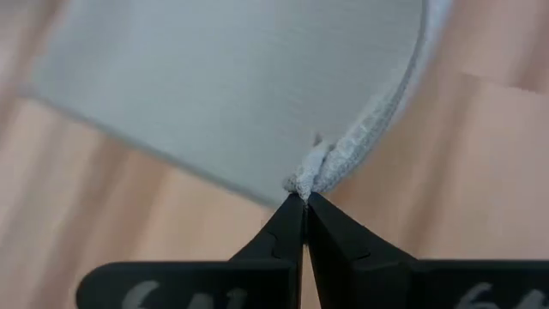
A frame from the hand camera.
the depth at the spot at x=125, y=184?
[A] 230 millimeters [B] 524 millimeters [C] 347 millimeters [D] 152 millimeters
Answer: A
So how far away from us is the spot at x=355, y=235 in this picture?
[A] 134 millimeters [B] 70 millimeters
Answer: B
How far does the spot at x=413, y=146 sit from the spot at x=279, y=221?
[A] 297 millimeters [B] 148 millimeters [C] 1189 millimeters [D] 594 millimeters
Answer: B
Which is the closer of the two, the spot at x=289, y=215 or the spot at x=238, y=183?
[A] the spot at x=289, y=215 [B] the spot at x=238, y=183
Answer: A
